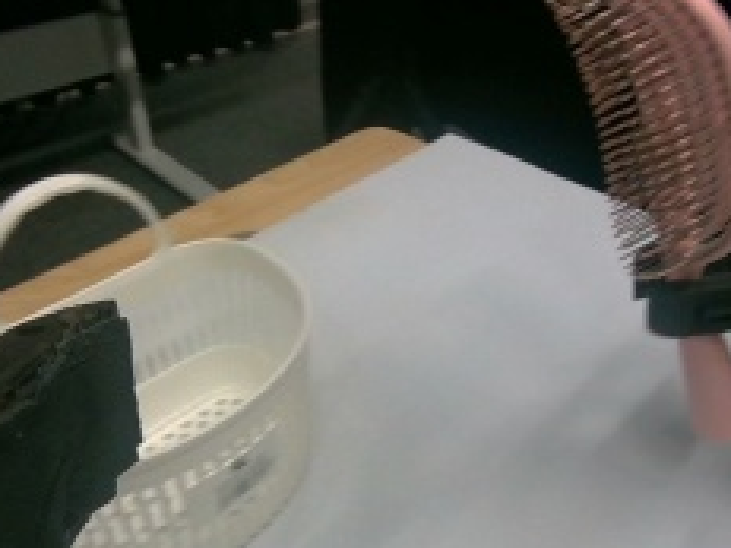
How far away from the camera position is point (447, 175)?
0.63 m

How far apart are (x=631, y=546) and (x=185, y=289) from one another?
0.864 ft

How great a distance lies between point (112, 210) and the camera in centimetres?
177.9

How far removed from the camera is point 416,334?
0.46 metres

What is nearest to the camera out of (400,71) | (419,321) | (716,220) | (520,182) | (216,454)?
(716,220)

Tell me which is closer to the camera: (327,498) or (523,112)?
(327,498)

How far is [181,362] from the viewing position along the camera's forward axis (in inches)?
15.22

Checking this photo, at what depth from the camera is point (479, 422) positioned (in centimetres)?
39.6

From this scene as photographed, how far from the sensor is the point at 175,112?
7.360 ft

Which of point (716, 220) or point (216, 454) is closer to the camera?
point (716, 220)

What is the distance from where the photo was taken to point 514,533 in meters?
0.34

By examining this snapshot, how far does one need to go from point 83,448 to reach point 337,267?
440mm

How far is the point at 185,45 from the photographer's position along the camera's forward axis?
2.45 metres

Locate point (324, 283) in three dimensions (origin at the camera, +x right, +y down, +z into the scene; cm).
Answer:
(-2.9, 0.7, 50.2)

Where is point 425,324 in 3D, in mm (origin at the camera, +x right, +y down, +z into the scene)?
(41, 35, 465)

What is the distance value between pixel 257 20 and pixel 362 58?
1.20 m

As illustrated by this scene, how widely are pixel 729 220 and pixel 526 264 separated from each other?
0.29 metres

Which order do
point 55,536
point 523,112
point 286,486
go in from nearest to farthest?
point 55,536
point 286,486
point 523,112

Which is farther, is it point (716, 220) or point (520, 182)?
point (520, 182)

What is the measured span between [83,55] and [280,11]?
1.06 meters

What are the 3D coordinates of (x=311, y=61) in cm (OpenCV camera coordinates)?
(-19.4, -78.1, 259.1)

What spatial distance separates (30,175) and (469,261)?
171.7 cm

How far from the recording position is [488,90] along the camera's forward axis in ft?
4.26
